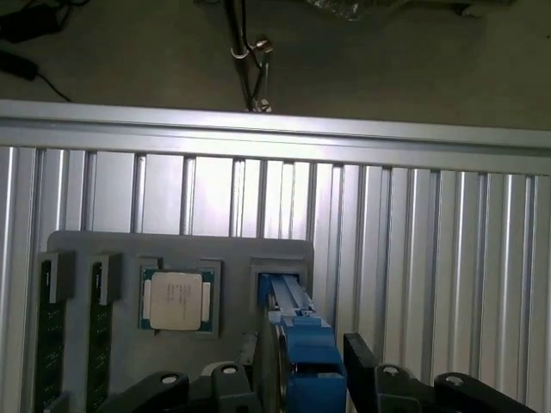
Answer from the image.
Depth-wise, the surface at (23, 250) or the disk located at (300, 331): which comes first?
The disk located at (300, 331)
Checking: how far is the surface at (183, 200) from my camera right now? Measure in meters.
0.270m
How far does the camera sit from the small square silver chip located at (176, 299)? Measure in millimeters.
245mm
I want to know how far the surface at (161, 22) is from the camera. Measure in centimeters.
110.3cm
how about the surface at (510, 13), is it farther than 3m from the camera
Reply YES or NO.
NO
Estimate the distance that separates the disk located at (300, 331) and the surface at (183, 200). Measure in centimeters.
18.5cm
